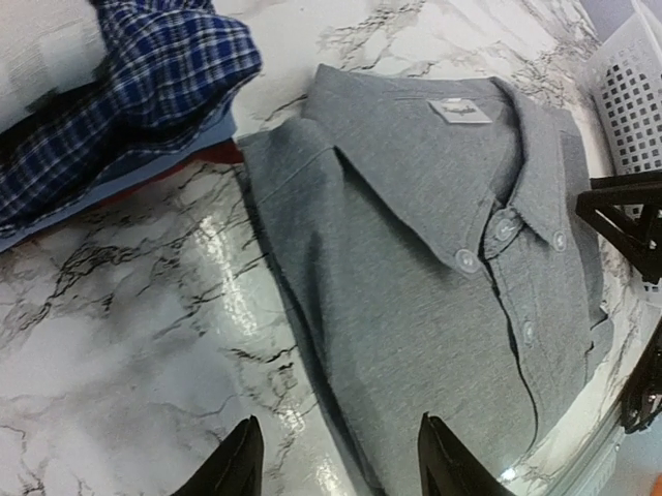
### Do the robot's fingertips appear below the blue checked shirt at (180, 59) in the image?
yes

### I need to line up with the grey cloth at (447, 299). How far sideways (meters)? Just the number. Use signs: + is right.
+0.048

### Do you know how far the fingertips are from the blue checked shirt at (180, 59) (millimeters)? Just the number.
111

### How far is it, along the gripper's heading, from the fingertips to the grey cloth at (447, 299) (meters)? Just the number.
0.065

